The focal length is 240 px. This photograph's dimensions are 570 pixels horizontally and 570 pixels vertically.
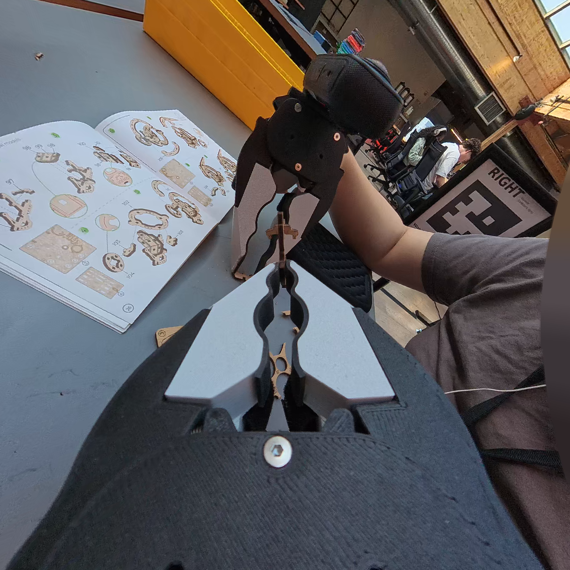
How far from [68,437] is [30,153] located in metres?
0.19

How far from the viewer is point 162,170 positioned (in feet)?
0.83

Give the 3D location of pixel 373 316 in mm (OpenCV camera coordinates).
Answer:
(140, 49, 380)

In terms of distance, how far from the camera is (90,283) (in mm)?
160

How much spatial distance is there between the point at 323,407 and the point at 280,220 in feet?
0.44

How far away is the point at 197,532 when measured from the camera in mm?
40

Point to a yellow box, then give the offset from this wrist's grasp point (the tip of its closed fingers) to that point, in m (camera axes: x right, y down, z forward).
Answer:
[216,52], offset (-0.110, -0.361, 0.234)

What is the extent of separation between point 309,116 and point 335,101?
80 millimetres

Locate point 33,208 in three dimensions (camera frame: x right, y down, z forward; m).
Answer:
(-0.166, -0.051, 0.159)

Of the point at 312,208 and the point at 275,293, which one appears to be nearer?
the point at 275,293

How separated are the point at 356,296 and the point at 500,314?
7.01 inches

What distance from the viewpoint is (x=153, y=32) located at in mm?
390

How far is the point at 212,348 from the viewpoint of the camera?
3.10 inches

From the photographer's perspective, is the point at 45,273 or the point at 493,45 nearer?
the point at 45,273

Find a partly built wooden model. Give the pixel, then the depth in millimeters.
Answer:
[280,232], 167 millimeters

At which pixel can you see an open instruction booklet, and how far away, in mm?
(92,201), 181 mm

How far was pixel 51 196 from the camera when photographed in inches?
6.57

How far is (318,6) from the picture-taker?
4683mm

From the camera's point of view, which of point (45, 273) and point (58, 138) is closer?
point (45, 273)

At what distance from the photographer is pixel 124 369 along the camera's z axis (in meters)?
0.15
